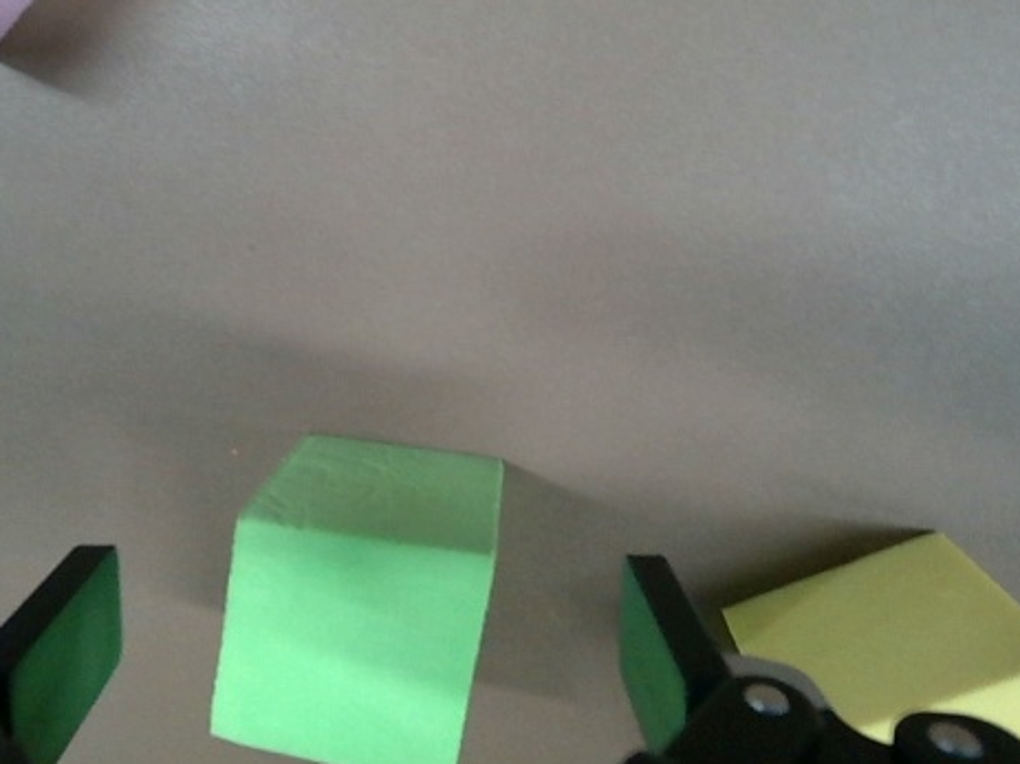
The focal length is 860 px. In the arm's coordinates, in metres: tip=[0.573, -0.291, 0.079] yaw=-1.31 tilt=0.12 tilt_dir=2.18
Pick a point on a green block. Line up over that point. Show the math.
Green block: pixel (366, 540)
Spot straight below the gripper: (397, 524)
Offset right in the picture ≈ -0.007 m
Offset up in the picture ≈ -0.001 m
Picture right, in the arm's axes = (cos(yaw), sin(yaw)) = (cos(-1.31), sin(-1.31)) = (0.258, -0.966)
Picture up, in the arm's axes = (-sin(yaw), cos(yaw)) = (0.966, 0.258)
Move = offset right × picture right + offset up × picture up = -0.007 × (0.258, -0.966) + (-0.001) × (0.966, 0.258) = (-0.003, 0.007) m
Goal = tip + move = (0.573, -0.291) + (-0.003, 0.007) = (0.570, -0.284) m
Length of the move = √((-0.003)² + 0.007²) = 0.008 m
Lined up before the move (within 0.02 m)? 0.008 < 0.02, so yes
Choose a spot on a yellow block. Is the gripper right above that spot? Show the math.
Yellow block: pixel (906, 628)
Spot straight below the gripper: (397, 524)
Offset right in the picture ≈ 0.122 m
Offset up in the picture ≈ -0.032 m
Picture right, in the arm's axes = (cos(yaw), sin(yaw)) = (cos(-1.31), sin(-1.31)) = (0.258, -0.966)
Picture up, in the arm's axes = (-sin(yaw), cos(yaw)) = (0.966, 0.258)
Move = offset right × picture right + offset up × picture up = 0.122 × (0.258, -0.966) + (-0.032) × (0.966, 0.258) = (0.001, -0.126) m
Goal = tip + move = (0.573, -0.291) + (0.001, -0.126) = (0.574, -0.417) m
Length of the move = √(0.001² + (-0.126)²) = 0.126 m
Lined up (within 0.02 m)? 0.126 ≥ 0.02, so no
